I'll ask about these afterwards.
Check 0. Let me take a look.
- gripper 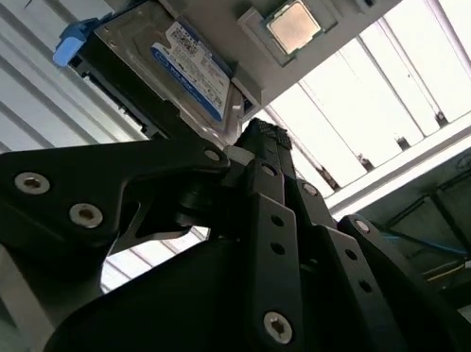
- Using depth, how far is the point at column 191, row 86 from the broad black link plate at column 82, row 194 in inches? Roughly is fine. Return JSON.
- {"result_in": 6}
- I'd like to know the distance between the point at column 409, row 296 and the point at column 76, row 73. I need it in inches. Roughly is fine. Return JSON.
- {"result_in": 13}
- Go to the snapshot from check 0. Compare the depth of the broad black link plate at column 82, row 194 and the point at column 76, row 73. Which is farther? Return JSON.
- {"result": "point at column 76, row 73"}
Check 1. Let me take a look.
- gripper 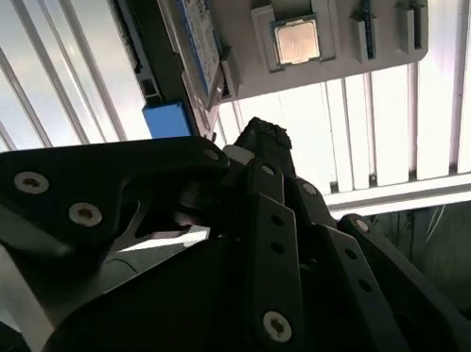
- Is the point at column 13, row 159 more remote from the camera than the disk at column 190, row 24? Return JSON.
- {"result": false}
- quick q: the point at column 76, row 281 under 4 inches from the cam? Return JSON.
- {"result": true}
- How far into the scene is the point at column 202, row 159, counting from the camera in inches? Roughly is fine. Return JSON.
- {"result_in": 4}
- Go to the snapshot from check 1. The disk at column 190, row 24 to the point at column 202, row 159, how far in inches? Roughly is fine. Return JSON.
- {"result_in": 5}
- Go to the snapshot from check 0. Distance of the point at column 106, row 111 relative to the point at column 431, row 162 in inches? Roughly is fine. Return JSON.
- {"result_in": 13}
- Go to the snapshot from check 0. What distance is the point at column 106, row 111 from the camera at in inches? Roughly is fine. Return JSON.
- {"result_in": 14}
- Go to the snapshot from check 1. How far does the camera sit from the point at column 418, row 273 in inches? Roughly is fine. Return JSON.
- {"result_in": 4}
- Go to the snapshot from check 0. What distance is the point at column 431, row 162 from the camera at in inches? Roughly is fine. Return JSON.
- {"result_in": 15}
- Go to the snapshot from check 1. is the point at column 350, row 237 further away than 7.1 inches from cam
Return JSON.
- {"result": false}
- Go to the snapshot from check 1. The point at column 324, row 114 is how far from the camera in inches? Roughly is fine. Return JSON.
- {"result_in": 14}
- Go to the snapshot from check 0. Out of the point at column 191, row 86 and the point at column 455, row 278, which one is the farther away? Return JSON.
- {"result": "point at column 455, row 278"}
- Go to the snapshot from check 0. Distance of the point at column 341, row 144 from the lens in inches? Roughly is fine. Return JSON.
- {"result_in": 15}
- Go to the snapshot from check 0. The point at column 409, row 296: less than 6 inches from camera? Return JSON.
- {"result": true}
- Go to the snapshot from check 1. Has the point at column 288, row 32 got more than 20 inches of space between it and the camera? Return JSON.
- {"result": false}
